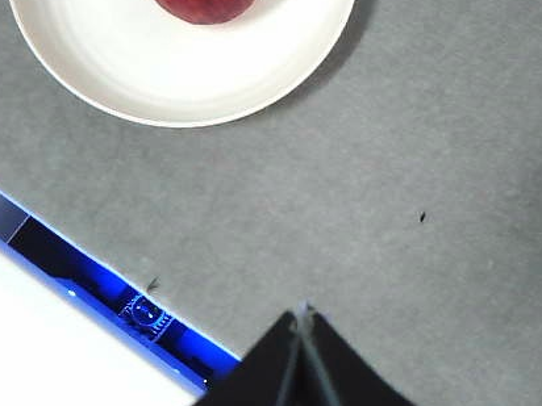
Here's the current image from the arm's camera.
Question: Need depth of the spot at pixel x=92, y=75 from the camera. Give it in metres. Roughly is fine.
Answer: 0.35 metres

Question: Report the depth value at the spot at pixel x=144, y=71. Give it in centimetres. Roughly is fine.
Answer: 35 centimetres

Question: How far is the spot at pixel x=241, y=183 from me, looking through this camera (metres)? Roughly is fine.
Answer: 0.35 metres

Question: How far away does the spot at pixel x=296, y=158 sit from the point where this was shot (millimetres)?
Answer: 351 millimetres

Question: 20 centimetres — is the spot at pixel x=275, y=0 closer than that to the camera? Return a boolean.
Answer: false

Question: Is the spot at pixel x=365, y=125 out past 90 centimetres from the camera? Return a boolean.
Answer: false

